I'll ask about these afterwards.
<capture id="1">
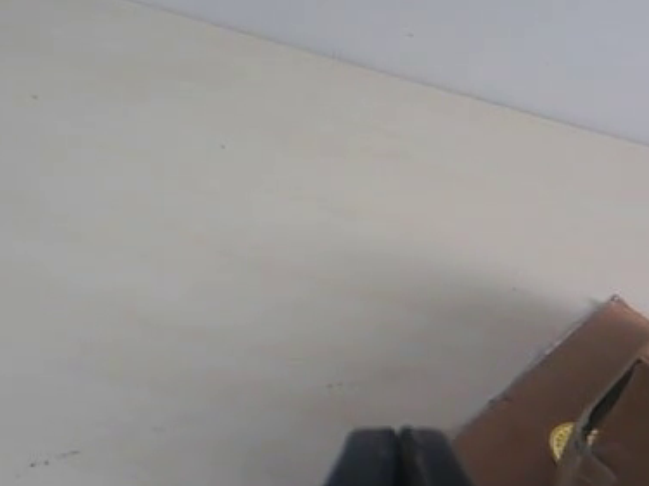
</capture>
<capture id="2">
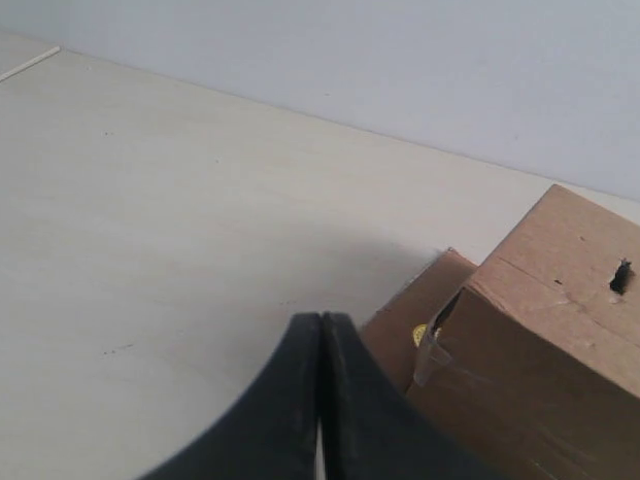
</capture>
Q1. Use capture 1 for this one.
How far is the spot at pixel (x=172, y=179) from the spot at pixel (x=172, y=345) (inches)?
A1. 5.4

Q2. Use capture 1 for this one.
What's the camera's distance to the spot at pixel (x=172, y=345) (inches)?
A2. 15.2

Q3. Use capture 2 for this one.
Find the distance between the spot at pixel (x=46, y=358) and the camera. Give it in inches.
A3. 12.1

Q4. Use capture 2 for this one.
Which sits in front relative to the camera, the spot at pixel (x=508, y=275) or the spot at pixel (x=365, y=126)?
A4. spot at pixel (x=508, y=275)

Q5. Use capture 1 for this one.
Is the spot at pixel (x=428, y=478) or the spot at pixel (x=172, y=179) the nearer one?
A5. spot at pixel (x=428, y=478)

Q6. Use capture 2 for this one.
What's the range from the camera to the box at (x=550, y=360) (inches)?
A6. 10.3

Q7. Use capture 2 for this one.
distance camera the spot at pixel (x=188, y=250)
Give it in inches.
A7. 16.1

